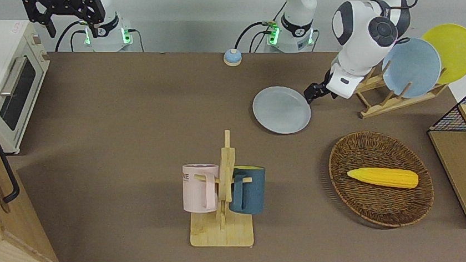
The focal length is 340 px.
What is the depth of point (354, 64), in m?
0.83
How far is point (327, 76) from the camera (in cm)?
94.8
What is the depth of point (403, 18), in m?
0.82
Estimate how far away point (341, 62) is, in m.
0.86
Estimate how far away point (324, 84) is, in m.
0.96
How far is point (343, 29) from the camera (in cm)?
82.4
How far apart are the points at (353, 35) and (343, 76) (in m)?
0.11
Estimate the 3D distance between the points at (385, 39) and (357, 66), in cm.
9.5
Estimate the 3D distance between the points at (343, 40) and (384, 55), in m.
0.10
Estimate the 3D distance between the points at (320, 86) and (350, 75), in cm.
11.8
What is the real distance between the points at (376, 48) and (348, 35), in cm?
8.1
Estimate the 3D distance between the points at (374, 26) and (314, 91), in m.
0.26
